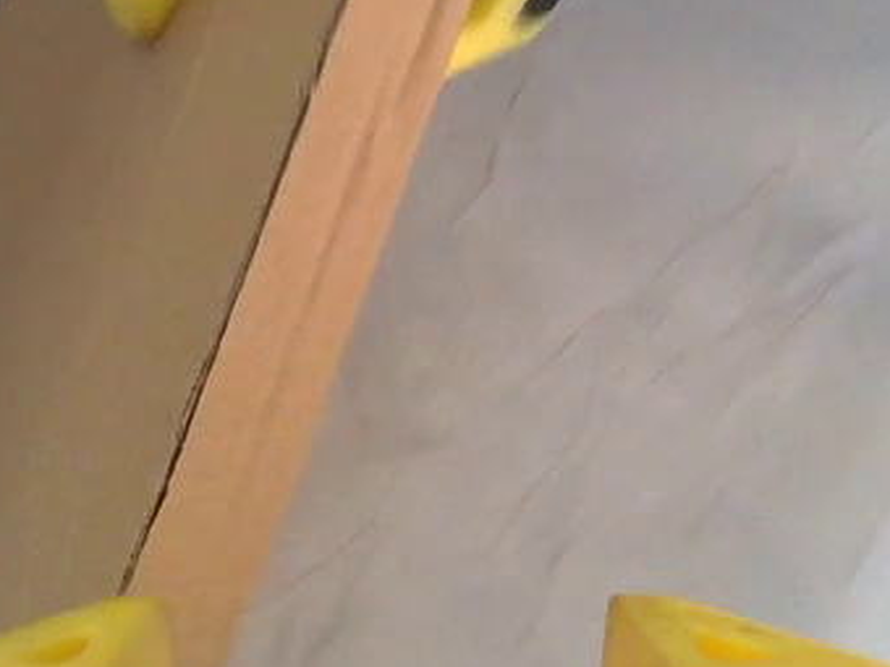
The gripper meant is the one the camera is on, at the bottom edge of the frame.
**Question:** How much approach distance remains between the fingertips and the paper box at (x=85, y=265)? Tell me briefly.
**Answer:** About 81 millimeters along the axis.

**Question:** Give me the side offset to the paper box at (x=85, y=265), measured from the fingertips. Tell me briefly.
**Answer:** 48 millimeters to the left or so.

